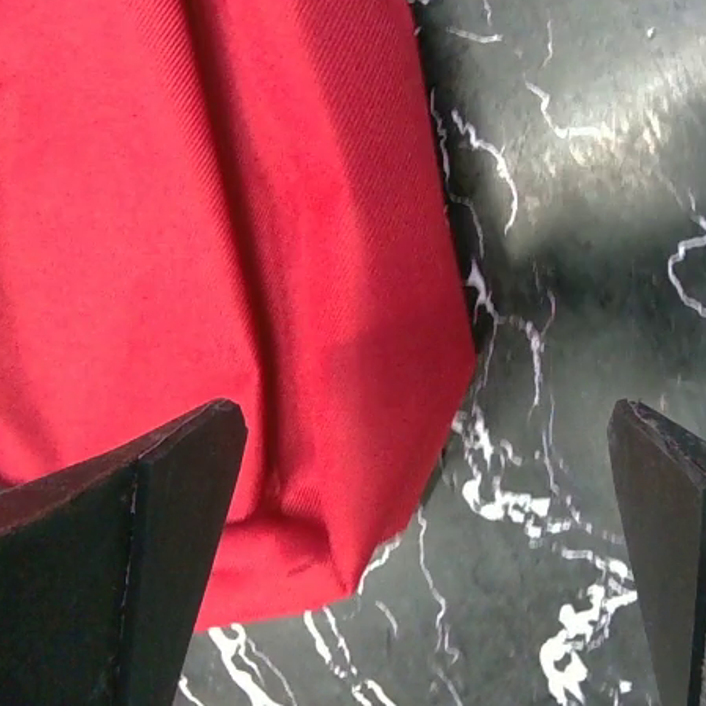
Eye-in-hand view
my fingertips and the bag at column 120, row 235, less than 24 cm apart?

Yes

